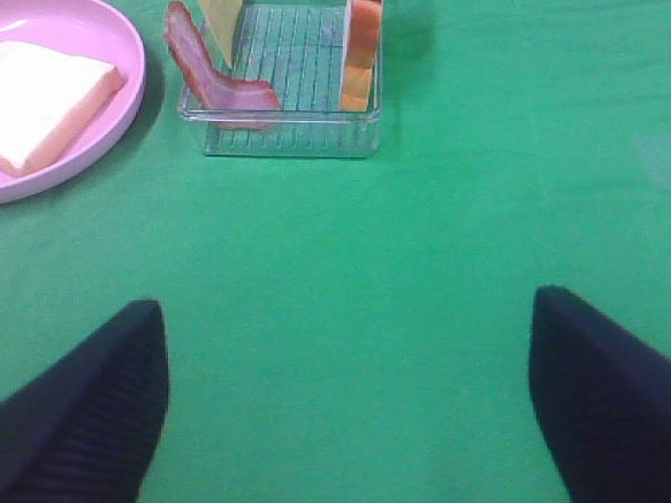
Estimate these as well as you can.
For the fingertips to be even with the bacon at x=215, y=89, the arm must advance 37.7 cm.
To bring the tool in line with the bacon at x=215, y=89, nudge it left.
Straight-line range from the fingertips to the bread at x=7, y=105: 42.6 cm.
